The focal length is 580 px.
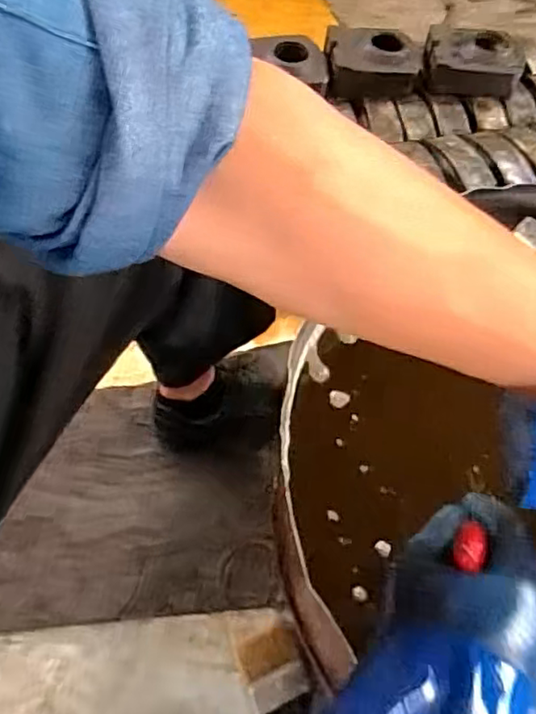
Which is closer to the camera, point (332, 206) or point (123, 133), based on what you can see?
point (123, 133)

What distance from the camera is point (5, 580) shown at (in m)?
0.856

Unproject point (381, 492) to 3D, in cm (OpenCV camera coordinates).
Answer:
(10.2, 11.1, 57.1)

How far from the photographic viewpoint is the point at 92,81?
178 millimetres

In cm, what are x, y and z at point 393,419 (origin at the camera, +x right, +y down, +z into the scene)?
(12.2, 5.1, 60.0)

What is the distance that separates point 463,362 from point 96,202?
173mm

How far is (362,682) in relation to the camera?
298 mm

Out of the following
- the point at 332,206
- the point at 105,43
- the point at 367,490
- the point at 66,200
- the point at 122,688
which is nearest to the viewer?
the point at 105,43

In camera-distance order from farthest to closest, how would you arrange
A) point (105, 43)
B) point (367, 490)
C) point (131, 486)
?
point (131, 486) → point (367, 490) → point (105, 43)

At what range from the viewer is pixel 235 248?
232mm

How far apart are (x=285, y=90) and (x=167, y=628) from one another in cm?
75.6

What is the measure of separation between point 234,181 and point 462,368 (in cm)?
13.6

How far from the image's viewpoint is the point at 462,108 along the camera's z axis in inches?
45.94

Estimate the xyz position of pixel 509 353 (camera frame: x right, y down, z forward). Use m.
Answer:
(0.101, -0.005, 0.253)

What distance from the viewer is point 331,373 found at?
2.065 feet

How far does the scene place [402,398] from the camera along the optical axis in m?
0.607

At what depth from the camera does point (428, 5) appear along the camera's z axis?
69.83 inches

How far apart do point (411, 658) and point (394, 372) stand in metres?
0.347

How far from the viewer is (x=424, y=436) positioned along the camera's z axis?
0.588m

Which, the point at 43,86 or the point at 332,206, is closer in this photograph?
the point at 43,86

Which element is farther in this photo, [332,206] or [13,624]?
[13,624]

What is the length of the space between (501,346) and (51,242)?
18.6 cm

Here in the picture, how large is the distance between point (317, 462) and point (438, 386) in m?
0.141
